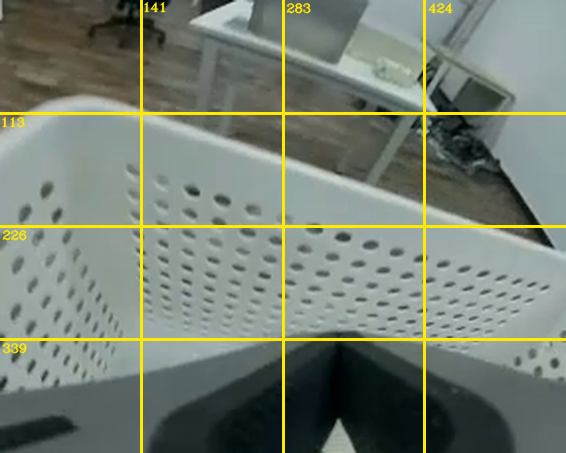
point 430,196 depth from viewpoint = 6ft
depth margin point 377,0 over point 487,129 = 3ft
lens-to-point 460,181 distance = 7ft
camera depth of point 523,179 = 7ft
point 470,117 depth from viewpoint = 10ft
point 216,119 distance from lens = 6ft
